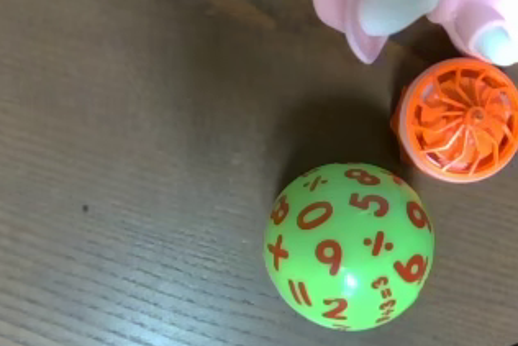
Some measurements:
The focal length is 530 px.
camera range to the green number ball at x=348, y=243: 18.2 centimetres
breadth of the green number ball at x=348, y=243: 6.1 centimetres
